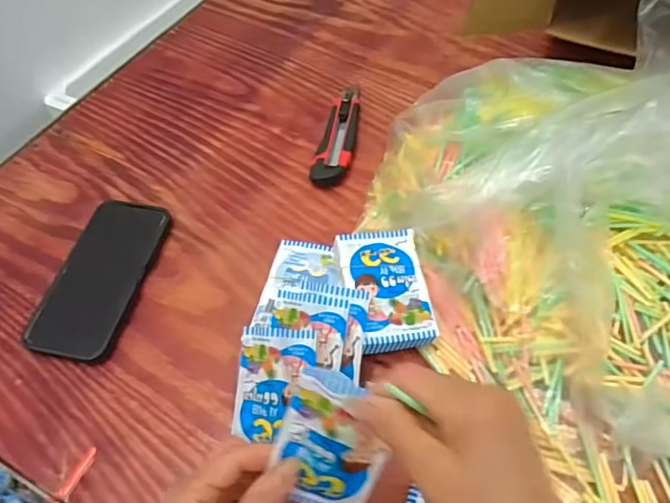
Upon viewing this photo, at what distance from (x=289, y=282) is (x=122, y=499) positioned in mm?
210

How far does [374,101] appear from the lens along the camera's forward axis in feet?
2.077

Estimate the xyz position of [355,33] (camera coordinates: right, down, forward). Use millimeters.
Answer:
(28, -301, 719)

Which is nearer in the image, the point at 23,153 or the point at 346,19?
the point at 23,153

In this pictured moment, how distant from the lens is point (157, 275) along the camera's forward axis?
49.8cm

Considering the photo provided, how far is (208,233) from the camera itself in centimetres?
52.8

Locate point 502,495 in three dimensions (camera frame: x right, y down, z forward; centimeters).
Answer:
(7.6, 11.1, 23.7)

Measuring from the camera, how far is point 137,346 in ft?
1.506

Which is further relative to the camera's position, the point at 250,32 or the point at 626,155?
the point at 250,32

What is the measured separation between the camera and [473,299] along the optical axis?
17.68 inches

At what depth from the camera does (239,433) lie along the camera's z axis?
1.336ft

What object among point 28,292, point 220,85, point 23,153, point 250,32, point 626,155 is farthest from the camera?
point 250,32

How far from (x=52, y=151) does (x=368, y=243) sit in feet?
1.309

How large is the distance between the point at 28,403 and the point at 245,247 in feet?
0.744

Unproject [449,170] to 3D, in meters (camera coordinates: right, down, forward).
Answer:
(0.108, -0.076, 0.492)

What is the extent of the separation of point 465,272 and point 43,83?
77.9 centimetres

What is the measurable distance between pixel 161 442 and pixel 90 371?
0.093m

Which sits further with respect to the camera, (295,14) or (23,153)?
(295,14)

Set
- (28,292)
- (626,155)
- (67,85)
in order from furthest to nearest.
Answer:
1. (67,85)
2. (28,292)
3. (626,155)

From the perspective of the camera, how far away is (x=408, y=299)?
0.441m

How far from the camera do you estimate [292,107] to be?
639 mm

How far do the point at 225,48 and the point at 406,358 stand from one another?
50.5 centimetres

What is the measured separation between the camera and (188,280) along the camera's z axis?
19.51 inches
